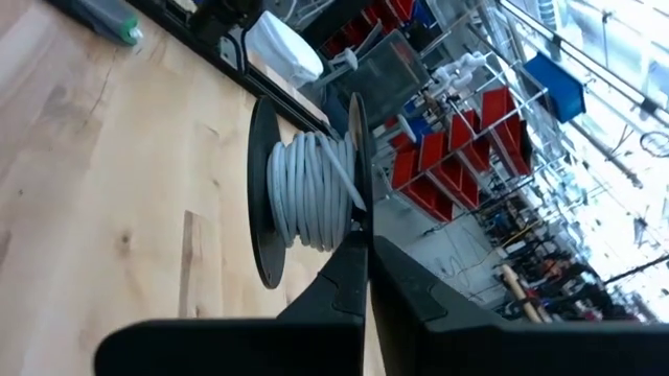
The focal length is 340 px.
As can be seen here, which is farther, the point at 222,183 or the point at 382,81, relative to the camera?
the point at 382,81

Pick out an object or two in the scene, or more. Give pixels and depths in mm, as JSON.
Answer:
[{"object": "small dark spool", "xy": [304, 193], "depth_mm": 118}]

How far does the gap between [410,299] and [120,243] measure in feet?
0.920

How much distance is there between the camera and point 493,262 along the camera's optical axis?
463.5cm

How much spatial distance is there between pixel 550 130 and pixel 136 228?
372.8 cm

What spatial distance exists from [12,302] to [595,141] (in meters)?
5.345

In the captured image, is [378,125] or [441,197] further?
[441,197]

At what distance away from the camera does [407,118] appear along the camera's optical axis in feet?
11.919

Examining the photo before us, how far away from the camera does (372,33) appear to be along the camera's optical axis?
354.2cm

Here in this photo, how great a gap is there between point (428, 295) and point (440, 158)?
10.626ft

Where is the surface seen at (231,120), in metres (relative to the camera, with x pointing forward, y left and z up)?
(0.518, 0.160, 0.107)

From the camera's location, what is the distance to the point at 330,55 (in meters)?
4.587

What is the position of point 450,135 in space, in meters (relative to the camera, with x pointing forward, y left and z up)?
(3.190, -1.076, 0.519)

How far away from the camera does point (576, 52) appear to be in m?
4.111

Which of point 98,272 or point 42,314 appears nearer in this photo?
point 42,314

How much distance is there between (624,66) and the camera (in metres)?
3.816

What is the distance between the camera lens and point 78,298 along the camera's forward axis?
0.745 ft

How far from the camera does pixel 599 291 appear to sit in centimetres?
313.5
